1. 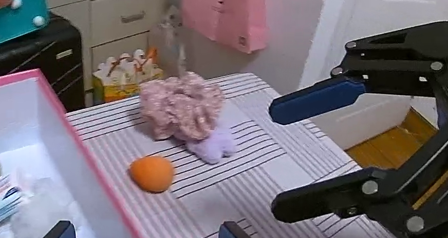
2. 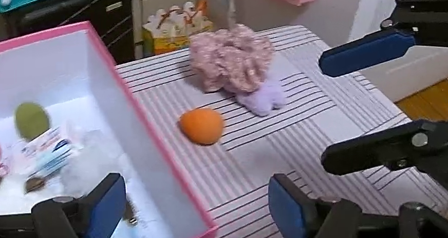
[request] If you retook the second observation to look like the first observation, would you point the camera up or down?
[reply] up
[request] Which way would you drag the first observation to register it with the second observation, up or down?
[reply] up
